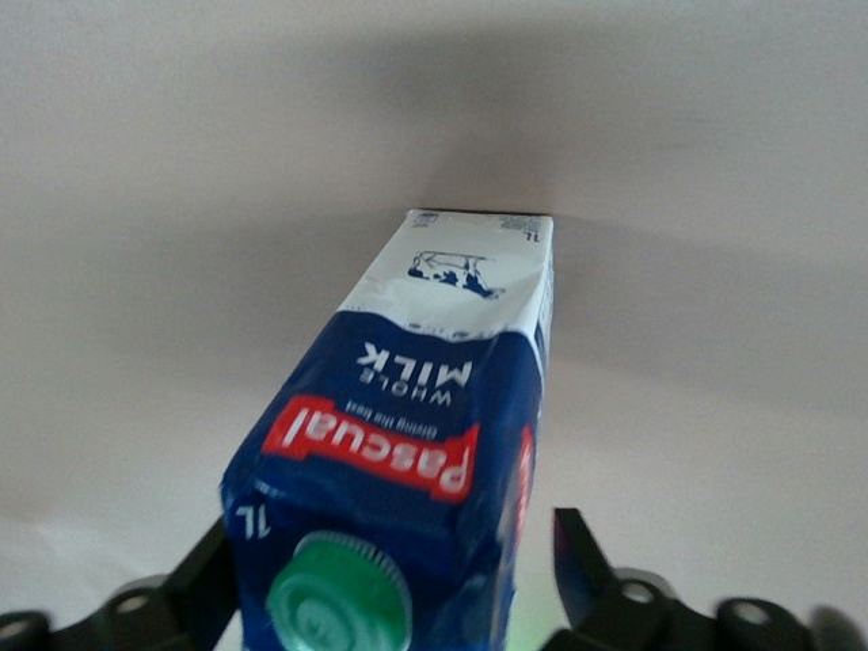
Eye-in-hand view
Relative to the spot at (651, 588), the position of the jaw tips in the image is higher.
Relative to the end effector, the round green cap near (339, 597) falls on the left.
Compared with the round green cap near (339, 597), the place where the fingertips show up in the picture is higher.
